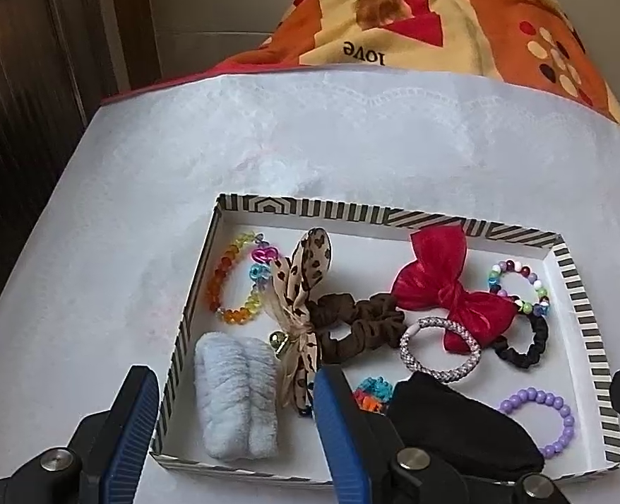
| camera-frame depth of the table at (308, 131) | 16.9 inches. |
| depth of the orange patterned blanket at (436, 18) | 19.6 inches. |
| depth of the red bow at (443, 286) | 13.3 inches. |
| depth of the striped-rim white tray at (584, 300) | 12.8 inches. |
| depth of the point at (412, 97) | 17.8 inches. |
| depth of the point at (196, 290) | 12.0 inches. |
